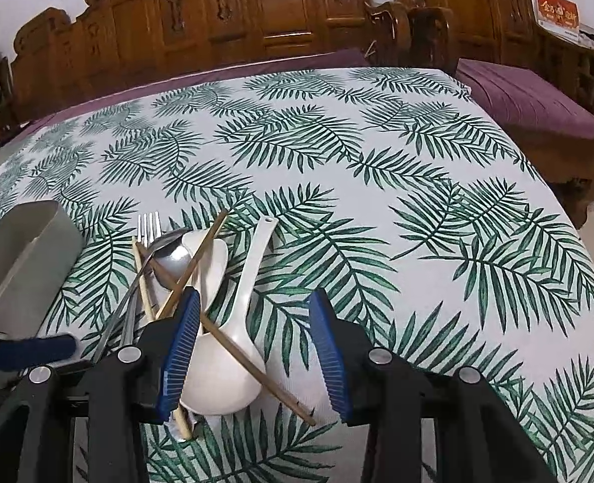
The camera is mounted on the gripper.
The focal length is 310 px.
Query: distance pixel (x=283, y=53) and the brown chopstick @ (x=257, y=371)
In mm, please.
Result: approx. 1228 millimetres
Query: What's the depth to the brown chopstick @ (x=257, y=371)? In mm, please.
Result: approx. 165 millimetres
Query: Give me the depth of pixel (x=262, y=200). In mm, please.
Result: approx. 292 millimetres
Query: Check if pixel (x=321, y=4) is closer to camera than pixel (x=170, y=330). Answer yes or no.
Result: no
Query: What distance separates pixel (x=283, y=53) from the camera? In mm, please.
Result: approx. 1077 millimetres
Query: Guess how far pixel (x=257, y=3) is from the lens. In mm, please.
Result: approx. 969 millimetres
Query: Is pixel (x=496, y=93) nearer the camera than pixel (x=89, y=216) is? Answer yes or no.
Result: no
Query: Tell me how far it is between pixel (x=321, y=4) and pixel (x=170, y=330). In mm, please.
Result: approx. 1292 millimetres
